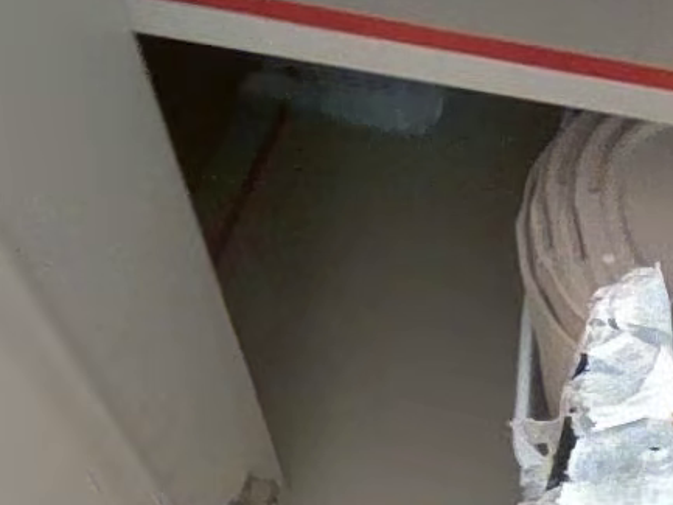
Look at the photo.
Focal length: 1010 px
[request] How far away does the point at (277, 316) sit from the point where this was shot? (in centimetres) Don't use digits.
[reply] Seventy-seven centimetres.
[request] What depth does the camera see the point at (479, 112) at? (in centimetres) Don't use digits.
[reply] Eighty-seven centimetres.
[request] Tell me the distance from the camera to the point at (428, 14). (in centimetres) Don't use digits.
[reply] Thirty-four centimetres.
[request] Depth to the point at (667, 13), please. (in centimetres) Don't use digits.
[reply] Thirty-four centimetres.
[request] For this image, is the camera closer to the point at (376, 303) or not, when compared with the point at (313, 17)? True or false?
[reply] False.
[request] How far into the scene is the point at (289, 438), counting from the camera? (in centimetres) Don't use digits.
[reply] Seventy-one centimetres.
